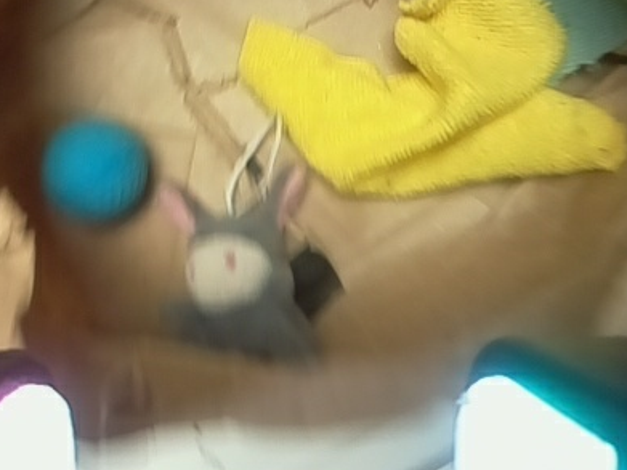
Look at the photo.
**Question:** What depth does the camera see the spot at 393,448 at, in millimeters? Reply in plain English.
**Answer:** The spot at 393,448 lies at roughly 223 mm from the camera.

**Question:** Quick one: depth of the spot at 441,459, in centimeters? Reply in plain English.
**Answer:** The spot at 441,459 sits 22.5 cm from the camera.

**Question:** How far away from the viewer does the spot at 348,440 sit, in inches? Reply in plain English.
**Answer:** In this image, the depth of the spot at 348,440 is roughly 8.7 in.

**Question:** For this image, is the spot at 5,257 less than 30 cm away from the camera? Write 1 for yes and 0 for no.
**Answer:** 1

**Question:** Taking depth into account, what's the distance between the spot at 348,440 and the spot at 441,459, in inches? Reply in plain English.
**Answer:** distance from the spot at 348,440 to the spot at 441,459 is roughly 1.5 in

